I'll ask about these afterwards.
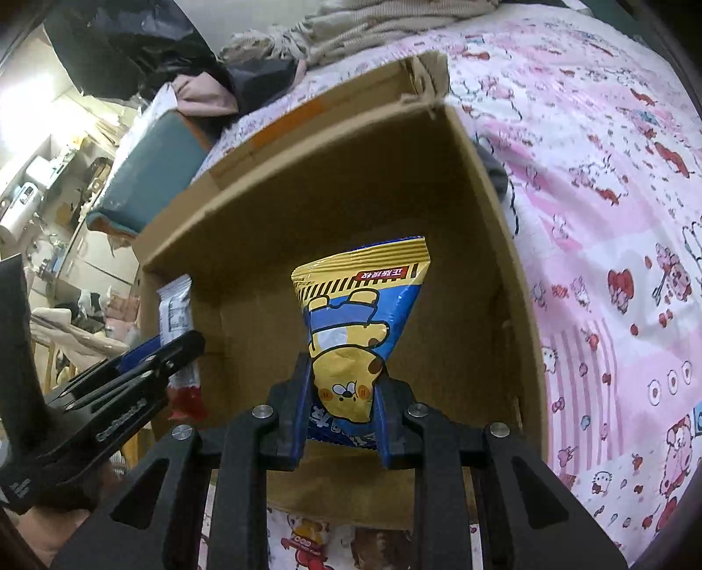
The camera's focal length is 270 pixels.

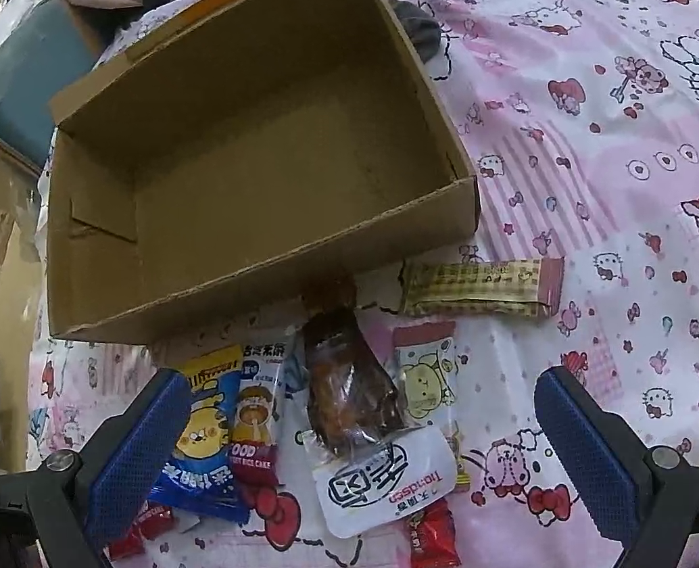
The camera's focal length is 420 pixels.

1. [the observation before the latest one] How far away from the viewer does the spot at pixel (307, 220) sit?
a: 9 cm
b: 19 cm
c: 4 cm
b
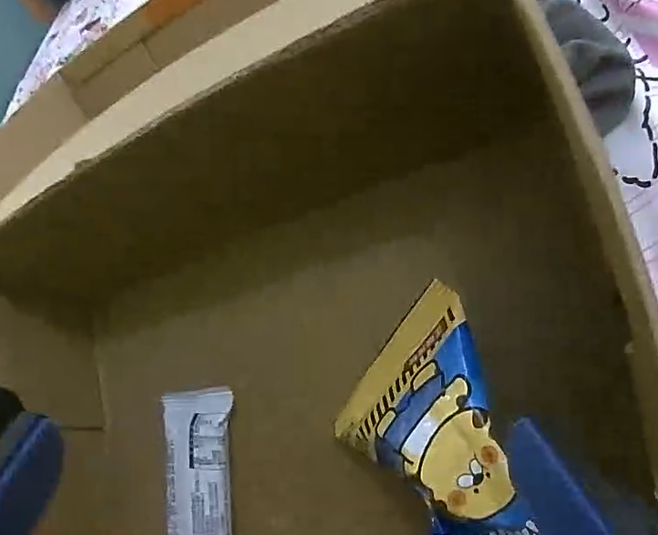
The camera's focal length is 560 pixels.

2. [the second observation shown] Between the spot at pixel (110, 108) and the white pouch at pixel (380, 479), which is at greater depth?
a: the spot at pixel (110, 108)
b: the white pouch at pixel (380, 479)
a
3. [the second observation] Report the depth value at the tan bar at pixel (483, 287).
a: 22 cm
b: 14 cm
a
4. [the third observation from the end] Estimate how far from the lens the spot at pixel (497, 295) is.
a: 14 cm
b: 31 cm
a
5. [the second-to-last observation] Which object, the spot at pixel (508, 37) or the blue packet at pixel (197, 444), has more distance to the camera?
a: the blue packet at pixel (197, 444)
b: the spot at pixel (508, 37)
b
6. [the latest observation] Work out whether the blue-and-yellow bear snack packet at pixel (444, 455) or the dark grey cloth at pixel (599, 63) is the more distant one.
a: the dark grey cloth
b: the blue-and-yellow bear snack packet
a
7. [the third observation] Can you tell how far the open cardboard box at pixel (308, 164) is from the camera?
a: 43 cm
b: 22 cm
b
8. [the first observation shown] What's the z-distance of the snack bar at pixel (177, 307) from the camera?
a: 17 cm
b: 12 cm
a
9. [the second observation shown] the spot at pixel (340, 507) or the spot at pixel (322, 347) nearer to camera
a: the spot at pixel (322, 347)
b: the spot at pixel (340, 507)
b
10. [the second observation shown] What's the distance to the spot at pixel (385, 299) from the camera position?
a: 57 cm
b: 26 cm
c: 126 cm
b
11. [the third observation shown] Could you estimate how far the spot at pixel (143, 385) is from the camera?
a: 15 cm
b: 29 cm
b
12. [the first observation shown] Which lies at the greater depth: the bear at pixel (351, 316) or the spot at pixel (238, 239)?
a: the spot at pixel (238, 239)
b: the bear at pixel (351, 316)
a
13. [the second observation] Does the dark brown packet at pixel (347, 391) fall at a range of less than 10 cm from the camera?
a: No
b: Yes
a
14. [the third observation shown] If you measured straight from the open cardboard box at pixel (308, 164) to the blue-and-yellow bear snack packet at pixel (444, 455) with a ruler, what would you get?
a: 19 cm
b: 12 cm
b
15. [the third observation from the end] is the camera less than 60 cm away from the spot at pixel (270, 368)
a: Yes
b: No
a
